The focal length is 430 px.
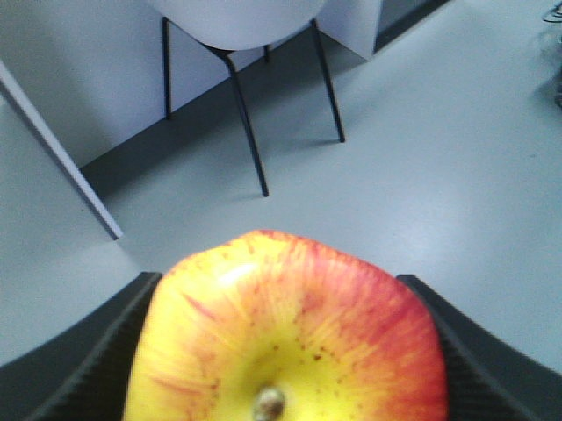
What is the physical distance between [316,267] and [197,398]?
0.035 meters

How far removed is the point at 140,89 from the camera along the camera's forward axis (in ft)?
4.693

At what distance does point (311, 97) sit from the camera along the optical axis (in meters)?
1.662

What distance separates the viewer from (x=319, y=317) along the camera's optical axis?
0.091m

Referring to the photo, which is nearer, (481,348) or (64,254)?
(481,348)

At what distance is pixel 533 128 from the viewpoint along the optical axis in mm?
1550

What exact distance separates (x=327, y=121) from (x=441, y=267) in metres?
0.654

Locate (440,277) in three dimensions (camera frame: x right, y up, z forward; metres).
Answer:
(0.460, -0.234, 1.250)

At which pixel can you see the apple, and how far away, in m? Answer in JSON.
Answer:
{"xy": [290, 324], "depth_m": 0.090}

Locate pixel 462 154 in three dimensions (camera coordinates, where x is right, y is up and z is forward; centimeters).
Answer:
(62.5, 14.2, 149.4)

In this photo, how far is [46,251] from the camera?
4.289 feet

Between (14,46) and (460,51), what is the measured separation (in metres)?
1.583

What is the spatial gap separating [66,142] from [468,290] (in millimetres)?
1292

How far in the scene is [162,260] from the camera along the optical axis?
1.290m

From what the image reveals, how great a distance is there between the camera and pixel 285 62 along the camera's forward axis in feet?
5.819

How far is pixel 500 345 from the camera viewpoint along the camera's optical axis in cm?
9.0

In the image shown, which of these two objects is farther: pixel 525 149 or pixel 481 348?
pixel 525 149

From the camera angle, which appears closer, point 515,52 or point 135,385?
point 135,385
